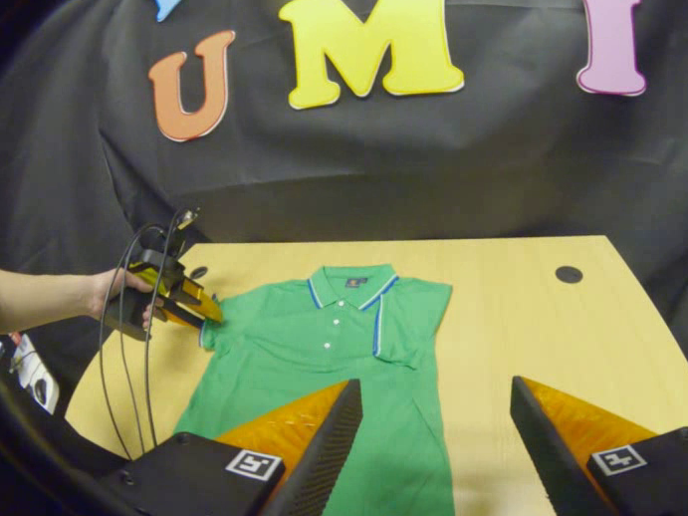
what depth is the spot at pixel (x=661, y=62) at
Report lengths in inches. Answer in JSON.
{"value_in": 10.0}
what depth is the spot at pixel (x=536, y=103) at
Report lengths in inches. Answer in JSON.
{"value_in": 17.2}
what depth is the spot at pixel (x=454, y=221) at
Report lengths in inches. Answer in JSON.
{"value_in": 25.9}
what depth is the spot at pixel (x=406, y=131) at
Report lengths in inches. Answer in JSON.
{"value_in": 21.9}
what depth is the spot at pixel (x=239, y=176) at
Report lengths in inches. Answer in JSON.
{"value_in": 28.4}
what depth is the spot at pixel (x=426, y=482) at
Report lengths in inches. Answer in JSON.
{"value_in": 10.3}
